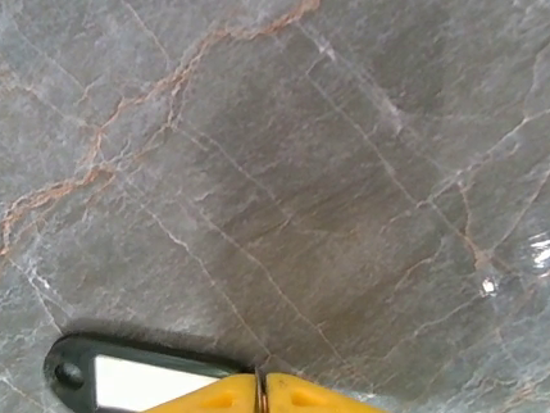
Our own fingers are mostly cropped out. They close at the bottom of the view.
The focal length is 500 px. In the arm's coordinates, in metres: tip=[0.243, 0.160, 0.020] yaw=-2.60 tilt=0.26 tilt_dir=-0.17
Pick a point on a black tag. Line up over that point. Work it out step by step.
Black tag: pixel (132, 379)
Spot straight below the gripper: (272, 374)
Gap right in the picture ≈ -0.028 m
Gap up in the picture ≈ -0.003 m
Picture right, in the arm's axes = (cos(yaw), sin(yaw)) = (cos(-2.60), sin(-2.60)) = (-0.857, -0.516)
Picture up, in the arm's axes = (-sin(yaw), cos(yaw)) = (0.516, -0.857)
Move = gap right · picture right + gap up · picture up = -0.028 · (-0.857, -0.516) + (-0.003) · (0.516, -0.857) = (0.022, 0.017) m
Target = tip + move = (0.243, 0.160) + (0.022, 0.017) = (0.265, 0.177) m
Distance to move = √(0.022² + 0.017²) = 0.028 m
Lined up to begin with (within 0.02 m)? 0.028 ≥ 0.02, so no
